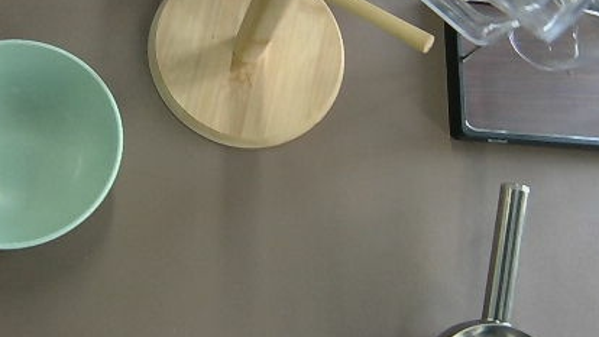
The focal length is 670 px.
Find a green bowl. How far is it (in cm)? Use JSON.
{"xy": [9, 149], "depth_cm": 45.4}
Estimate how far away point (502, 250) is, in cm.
44.6
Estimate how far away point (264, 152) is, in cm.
49.3
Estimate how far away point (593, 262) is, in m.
0.507
